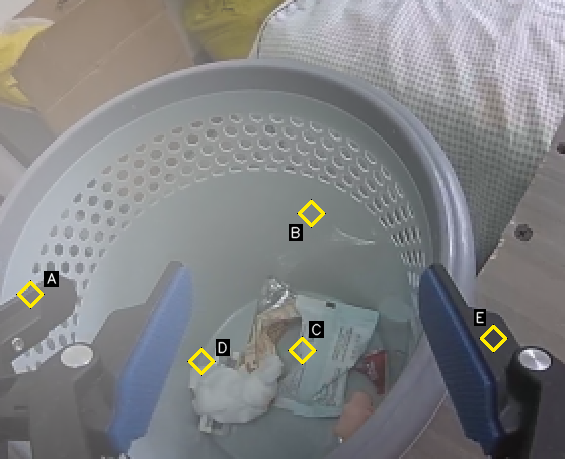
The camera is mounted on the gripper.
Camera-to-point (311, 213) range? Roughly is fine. About 33 centimetres.
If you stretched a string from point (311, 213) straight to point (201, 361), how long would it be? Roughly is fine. About 21 centimetres.
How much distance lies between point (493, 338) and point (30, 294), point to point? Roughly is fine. About 15 centimetres.
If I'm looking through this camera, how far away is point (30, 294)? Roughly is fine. About 14 centimetres.
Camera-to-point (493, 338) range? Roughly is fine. About 9 centimetres.
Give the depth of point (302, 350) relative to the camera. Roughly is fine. About 38 centimetres.
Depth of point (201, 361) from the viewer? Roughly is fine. About 44 centimetres.
